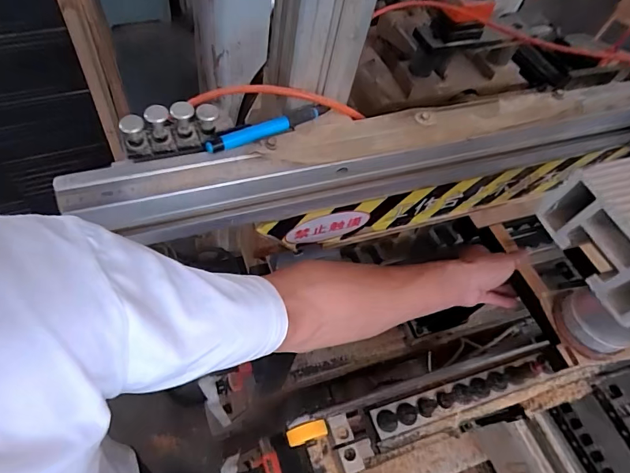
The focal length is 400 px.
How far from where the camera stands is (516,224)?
70.5cm

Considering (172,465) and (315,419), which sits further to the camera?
(172,465)

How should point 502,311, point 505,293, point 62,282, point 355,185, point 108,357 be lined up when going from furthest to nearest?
point 502,311 > point 505,293 > point 355,185 > point 108,357 > point 62,282

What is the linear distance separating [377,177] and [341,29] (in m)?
0.156

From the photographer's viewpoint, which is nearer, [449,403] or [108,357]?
[108,357]

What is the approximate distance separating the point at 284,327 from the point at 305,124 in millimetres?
188

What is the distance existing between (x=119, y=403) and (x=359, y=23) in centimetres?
151.8

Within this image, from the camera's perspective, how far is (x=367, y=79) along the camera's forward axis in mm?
819

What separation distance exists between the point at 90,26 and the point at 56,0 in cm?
5.0

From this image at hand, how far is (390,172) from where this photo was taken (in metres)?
0.436

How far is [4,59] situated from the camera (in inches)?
20.71

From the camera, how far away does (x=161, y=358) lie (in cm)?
25.6

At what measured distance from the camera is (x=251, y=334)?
1.020ft

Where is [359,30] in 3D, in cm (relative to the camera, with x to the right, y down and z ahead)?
(3.4, -16.7, 33.1)

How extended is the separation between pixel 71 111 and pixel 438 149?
1.941ft

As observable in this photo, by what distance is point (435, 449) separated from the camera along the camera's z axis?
1.418 m

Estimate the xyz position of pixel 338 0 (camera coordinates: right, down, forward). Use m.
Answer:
(0.016, -0.178, 0.304)

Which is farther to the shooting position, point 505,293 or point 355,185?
point 505,293

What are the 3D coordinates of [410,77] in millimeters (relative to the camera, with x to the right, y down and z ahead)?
(175, -298, 776)

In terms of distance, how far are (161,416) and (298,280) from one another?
1268mm

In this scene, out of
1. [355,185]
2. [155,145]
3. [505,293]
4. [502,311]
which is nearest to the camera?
[155,145]

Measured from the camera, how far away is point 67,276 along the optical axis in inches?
7.86

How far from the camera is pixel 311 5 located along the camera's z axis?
0.304 metres
